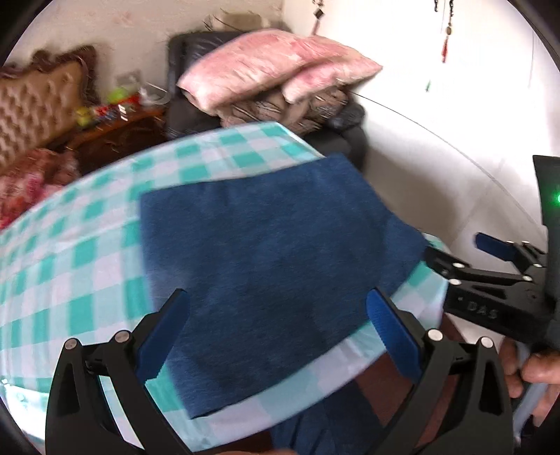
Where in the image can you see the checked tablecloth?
[70, 252]

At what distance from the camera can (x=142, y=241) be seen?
0.22 meters

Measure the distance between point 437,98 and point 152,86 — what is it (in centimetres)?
143.8

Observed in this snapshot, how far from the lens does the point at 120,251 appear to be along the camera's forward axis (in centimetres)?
24.7

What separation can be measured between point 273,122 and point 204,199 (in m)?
0.40

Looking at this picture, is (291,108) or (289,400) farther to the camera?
(291,108)

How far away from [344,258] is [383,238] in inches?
2.60

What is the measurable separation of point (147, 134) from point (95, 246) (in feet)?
2.94

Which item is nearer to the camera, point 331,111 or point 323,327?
point 323,327

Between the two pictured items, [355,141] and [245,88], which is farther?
[355,141]

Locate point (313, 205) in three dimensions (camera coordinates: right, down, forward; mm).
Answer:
(42, -30, 265)

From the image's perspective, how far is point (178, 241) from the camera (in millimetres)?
222

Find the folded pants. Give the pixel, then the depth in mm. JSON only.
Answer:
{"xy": [266, 245], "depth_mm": 226}

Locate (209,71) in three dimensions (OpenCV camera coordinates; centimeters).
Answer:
(-25.6, -58.3, 60.4)

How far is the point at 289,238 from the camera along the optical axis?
0.23 m

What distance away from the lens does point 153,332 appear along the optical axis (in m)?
0.07

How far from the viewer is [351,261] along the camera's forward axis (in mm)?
217

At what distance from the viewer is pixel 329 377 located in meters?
0.17

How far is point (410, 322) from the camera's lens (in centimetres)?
7.1
